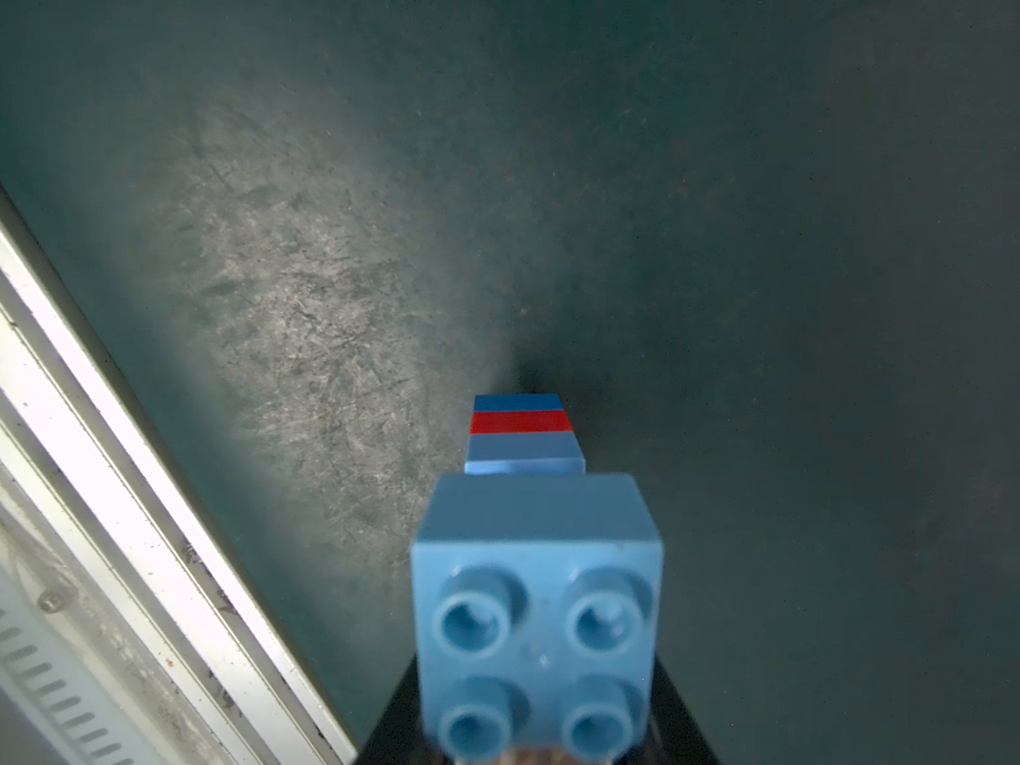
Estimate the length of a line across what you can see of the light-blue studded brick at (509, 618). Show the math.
Physical size ≈ 3.1 cm
Edge pixels: (415, 618), (657, 618)
Size in pixels = 657 - 415 = 242 px
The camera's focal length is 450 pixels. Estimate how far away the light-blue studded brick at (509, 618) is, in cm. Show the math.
Distance = focal length * physical size / size in pixels = 450 * 3.1 / 242 = 5.8 cm
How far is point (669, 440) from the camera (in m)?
0.222
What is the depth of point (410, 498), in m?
0.221
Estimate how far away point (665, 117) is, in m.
0.184
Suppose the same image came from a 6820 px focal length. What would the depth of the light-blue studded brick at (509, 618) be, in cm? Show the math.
Distance = focal length * physical size / size in pixels = 6820 * 3.1 / 242 = 87.4 cm
